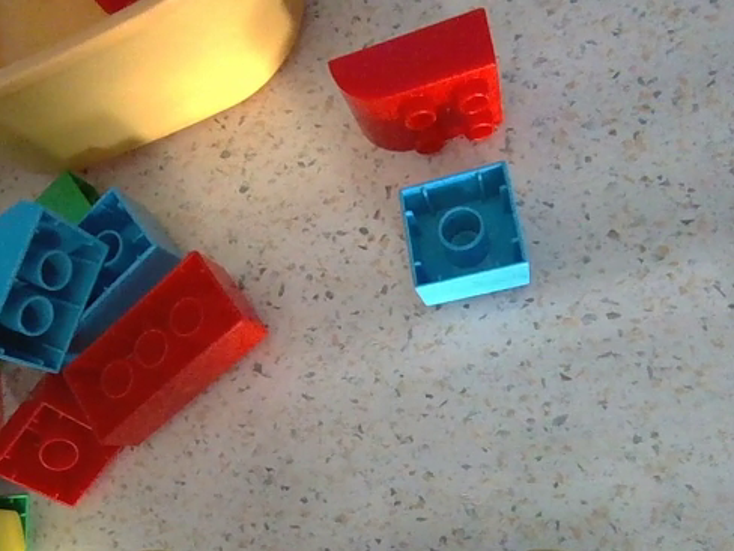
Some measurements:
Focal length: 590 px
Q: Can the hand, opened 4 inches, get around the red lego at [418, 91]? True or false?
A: true
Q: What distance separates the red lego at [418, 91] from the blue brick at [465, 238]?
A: My estimate is 44 millimetres.
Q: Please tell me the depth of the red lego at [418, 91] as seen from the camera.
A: 168 millimetres or so.
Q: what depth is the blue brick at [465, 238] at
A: 176 millimetres or so.
